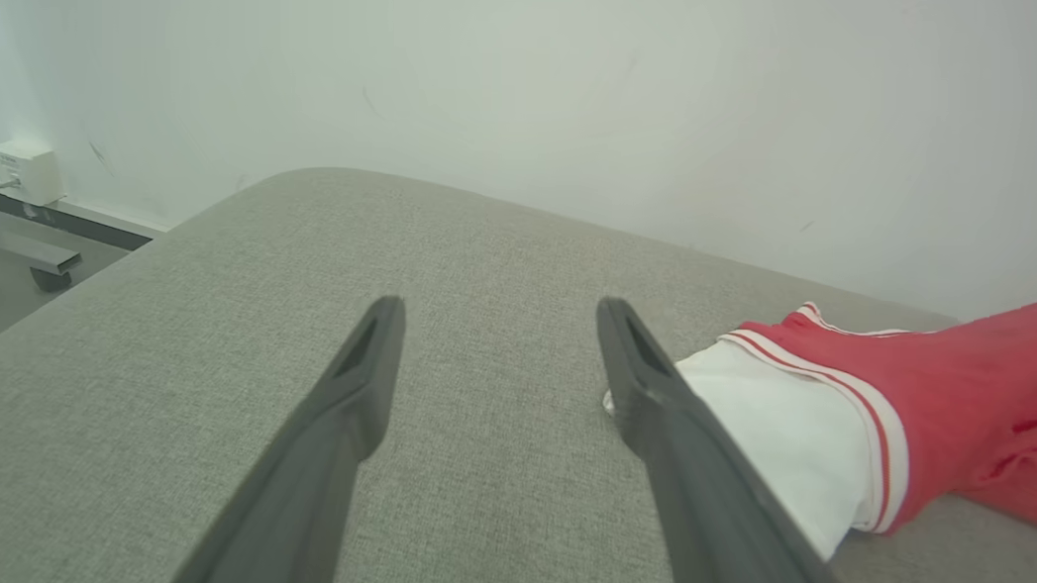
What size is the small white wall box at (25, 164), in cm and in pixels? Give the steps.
Real span ≈ 11.6 cm
Opposite edges: (17, 138), (40, 206)
Span in pixels = √((40 − 17)² + (206 − 138)²) = 72 px
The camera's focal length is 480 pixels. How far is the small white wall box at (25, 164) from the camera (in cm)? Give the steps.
Depth = focal length × real span ÷ span in pixels = 480 × 11.6 ÷ 72 = 77.3 cm
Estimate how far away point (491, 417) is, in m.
0.232
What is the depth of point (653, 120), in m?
0.565
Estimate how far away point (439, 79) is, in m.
0.593
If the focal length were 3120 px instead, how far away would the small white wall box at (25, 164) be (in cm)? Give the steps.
Depth = focal length × real span ÷ span in pixels = 3120 × 11.6 ÷ 72 = 502.7 cm
